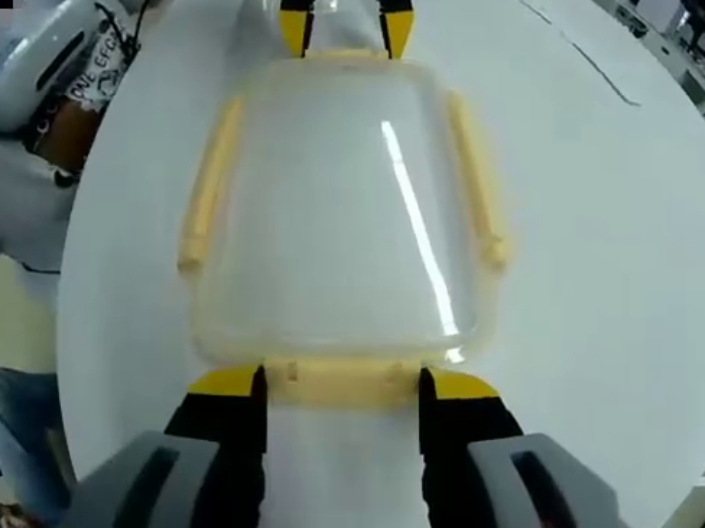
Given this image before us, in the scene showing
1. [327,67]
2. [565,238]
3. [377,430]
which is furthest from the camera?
[327,67]

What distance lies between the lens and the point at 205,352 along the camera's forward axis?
12.6 cm

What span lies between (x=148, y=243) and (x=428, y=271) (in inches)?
5.95

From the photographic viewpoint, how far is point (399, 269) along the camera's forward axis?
0.471 ft

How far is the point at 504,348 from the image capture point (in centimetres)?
13.2

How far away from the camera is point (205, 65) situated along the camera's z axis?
19.9 cm

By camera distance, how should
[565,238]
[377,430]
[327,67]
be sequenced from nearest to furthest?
[377,430] → [565,238] → [327,67]

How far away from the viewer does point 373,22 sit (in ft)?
0.747

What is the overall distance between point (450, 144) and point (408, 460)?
0.174 m

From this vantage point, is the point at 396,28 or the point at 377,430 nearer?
the point at 377,430

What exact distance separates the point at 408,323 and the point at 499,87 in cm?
20.5

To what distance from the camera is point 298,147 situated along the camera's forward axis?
0.546ft

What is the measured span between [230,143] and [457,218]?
13.9 cm

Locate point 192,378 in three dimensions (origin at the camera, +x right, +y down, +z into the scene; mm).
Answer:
(-73, 55, 122)

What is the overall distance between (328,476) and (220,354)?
0.243 ft

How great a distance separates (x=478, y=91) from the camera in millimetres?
194

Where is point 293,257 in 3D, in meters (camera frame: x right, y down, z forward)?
(-0.028, -0.003, 0.144)

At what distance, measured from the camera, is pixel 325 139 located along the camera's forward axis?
16.9 cm

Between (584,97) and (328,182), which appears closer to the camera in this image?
(328,182)

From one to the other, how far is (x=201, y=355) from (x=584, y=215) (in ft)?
0.785

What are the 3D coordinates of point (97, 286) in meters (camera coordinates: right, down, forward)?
(-0.148, 0.017, 0.132)

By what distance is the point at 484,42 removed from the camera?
22.6 centimetres
